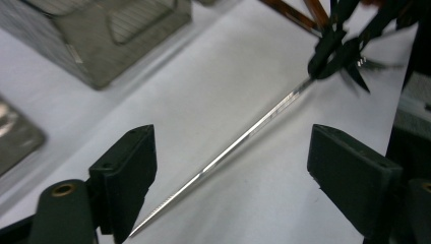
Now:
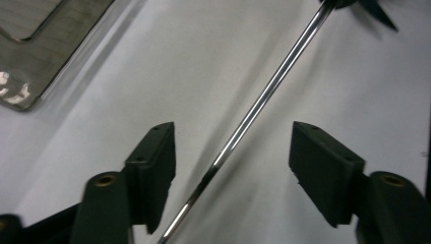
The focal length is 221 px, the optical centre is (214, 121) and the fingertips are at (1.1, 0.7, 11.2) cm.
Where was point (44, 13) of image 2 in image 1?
[129, 33]
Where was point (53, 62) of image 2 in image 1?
[124, 62]
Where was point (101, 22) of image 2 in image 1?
[161, 44]
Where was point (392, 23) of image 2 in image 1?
[367, 88]
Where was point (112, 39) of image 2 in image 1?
[168, 56]
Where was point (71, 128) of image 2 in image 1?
[127, 108]
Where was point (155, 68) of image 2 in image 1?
[194, 81]
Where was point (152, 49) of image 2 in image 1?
[195, 69]
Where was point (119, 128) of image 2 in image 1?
[161, 115]
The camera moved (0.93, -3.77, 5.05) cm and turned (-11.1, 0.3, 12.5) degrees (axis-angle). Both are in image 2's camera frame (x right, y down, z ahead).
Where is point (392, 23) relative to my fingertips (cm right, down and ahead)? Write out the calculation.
Same point in image 1: (367, 88)
Lens distortion: small
Without the rotation = (367, 88) rotated by (11.1, -0.3, -12.5) degrees = (359, 8)
Shift in x = 359 - 392 = -33 px
Pixels from centre = 359 - 214 = 145 px
Depth = (focal length * move right - pixels from centre * move ahead) / shift = (221 * 0.93 - 145 * 5.05) / (-33) = (205.53 - 732.25) / (-33) = -526.72 / (-33) = 16.0 cm
Right of the camera ≈ 13.1 cm
Down from the camera ≈ -7.1 cm
Offset = (right, down, depth) - fingertips = (13.1, -7.1, 16.0) - (1.1, 0.7, 11.2) = (12.0, -7.8, 4.8) cm
Is that point where the fingertips would close? no
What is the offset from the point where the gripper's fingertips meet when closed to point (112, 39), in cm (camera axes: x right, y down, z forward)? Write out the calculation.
Same point in image 1: (168, 56)
Lens distortion: small
Without the rotation = (168, 56) rotated by (11.1, -0.3, -12.5) degrees = (144, 19)
Shift in x = 144 - 112 = 32 px
Pixels from centre = 144 - 214 = -70 px
Depth = (focal length * move right - pixels from centre * move ahead) / shift = (221 * 0.93 - (-70) * 5.05) / 32 = (205.53 - (-353.5)) / 32 = 559.03 / 32 = 17.5 cm
Right of the camera ≈ -8.2 cm
Down from the camera ≈ -6.6 cm
Offset = (right, down, depth) - fingertips = (-8.2, -6.6, 17.5) - (1.1, 0.7, 11.2) = (-9.3, -7.3, 6.3) cm
Is that point where the fingertips would close? no
